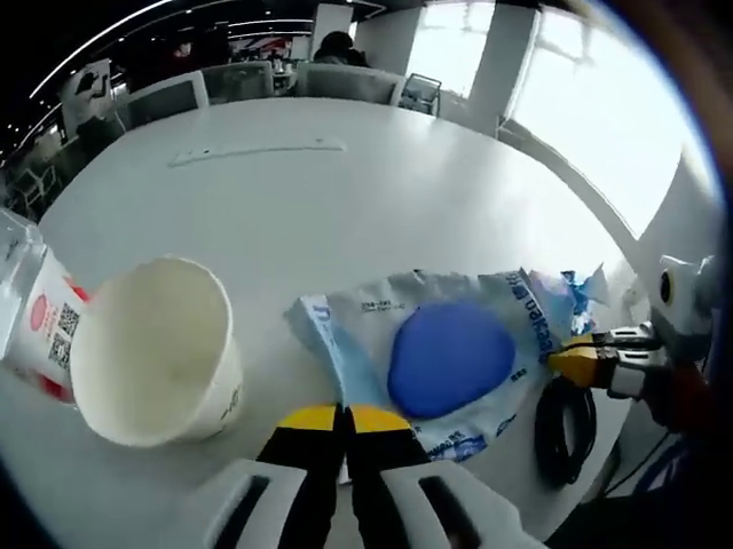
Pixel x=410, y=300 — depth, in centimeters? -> Looks like 17.2 cm.
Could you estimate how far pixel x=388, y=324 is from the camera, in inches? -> Around 6.2 in.
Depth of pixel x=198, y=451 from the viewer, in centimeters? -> 10.7 cm.
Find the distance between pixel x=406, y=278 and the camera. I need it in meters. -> It's 0.185 m away.
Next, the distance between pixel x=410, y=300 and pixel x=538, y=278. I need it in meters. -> Approximately 0.150 m.
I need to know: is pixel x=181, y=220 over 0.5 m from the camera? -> nope
